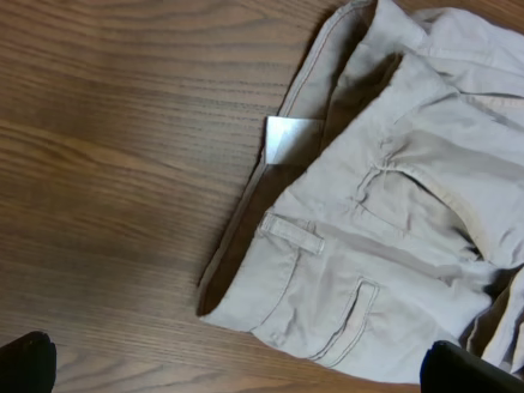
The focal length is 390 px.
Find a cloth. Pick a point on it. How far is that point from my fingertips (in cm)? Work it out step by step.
Where the fingertips would meet: pixel (237, 354), depth ≈ 9.5 cm
Cloth: pixel (449, 108), depth ≈ 27.3 cm
Forward = object depth - fingertip depth = 27.3 - 9.5 = 17.8 cm
Right of the fingertips ≈ 14.8 cm
Down from the fingertips ≈ -11.1 cm
Total distance = √(forward² + right² + down²) = √(17.8² + 14.8² + (-11.1)²) = 25.7 cm
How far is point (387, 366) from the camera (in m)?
0.31
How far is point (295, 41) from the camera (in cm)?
29.4
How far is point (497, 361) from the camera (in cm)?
33.0
